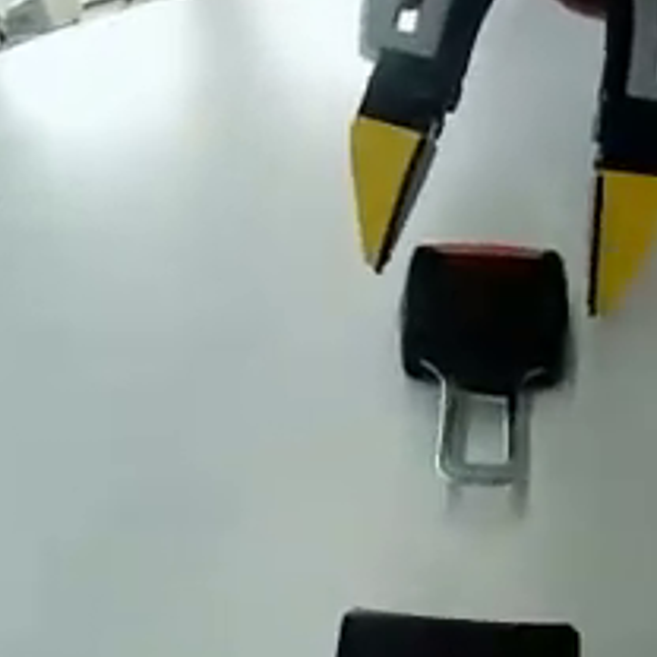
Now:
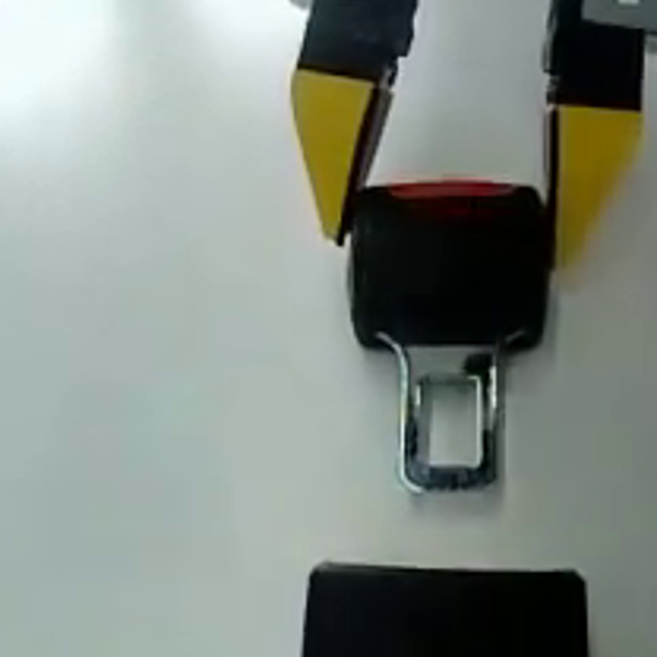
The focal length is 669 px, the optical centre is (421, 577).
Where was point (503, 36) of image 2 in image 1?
[557, 101]
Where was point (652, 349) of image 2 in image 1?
out of view
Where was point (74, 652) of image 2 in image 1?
out of view
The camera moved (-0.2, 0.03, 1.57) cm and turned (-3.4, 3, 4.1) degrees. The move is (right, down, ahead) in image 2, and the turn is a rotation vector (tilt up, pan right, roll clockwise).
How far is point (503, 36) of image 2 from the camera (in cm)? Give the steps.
In image 1: (557, 101)
Lens distortion: too large to triangulate
Depth ≈ 23.4 cm
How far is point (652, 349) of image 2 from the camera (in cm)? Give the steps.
In image 1: out of view, so can't triangulate
Depth ≈ 16.8 cm
